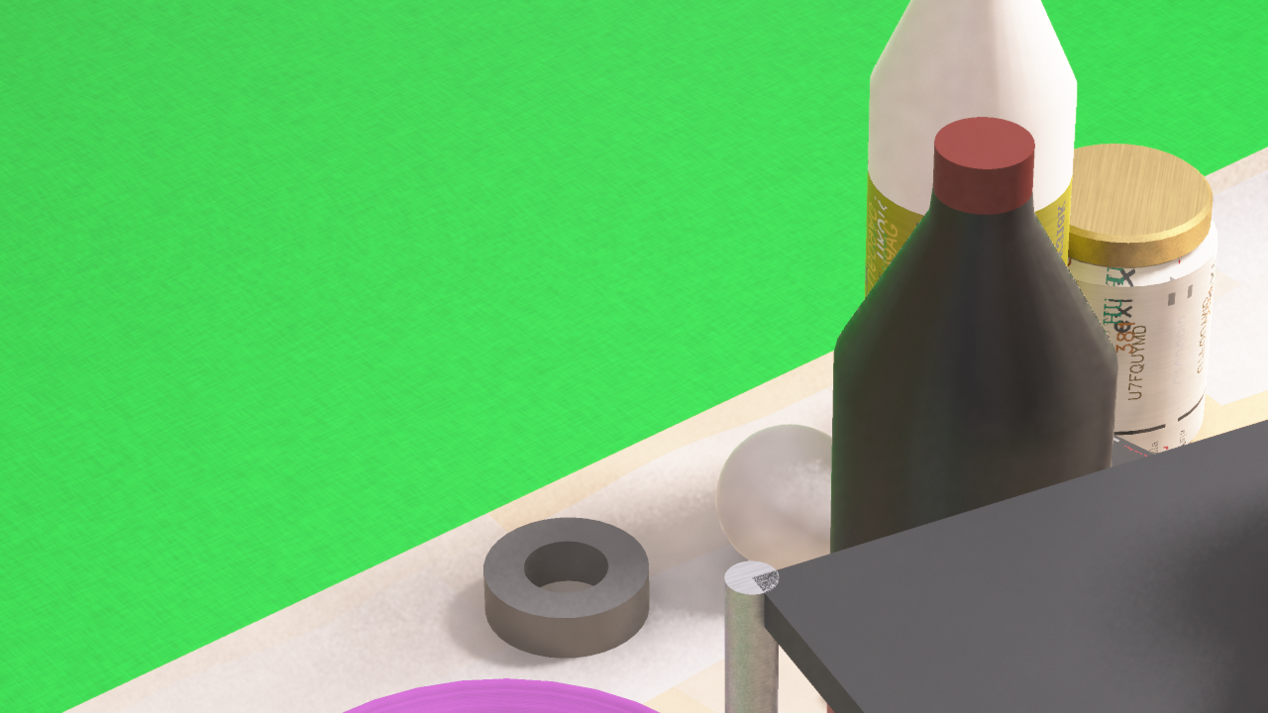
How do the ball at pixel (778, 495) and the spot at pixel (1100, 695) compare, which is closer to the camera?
The spot at pixel (1100, 695) sits closer.
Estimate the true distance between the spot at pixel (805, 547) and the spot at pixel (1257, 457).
approx 1.1 ft
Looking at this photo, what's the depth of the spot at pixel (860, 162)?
Approximately 11.1 ft.
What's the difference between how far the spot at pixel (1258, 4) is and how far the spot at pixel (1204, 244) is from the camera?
6.7 ft, approximately.
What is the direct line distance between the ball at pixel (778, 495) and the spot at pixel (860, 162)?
About 6.2 ft.
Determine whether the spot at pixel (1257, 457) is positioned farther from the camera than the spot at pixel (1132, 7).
no
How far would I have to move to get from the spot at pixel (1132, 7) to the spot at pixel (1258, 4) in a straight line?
~0.4 ft
